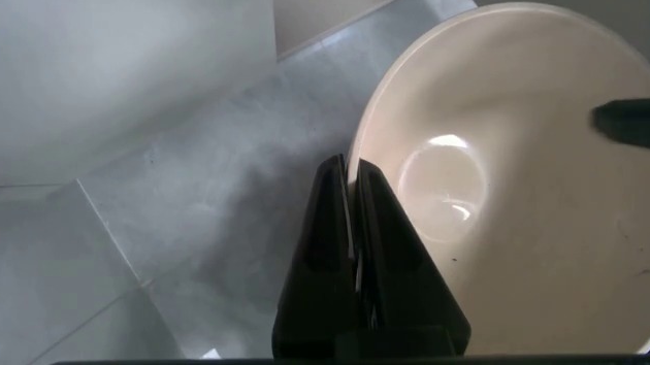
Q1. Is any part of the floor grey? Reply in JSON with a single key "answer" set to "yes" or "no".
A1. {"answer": "yes"}

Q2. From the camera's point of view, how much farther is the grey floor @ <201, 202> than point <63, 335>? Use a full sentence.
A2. Behind point <63, 335>, at a greater camera distance, sits the grey floor @ <201, 202>, by 23.0 centimeters.

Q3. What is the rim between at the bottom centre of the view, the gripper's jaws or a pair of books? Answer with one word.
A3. jaws

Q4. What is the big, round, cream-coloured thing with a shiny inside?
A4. It looks like a cream-coloured bowl.

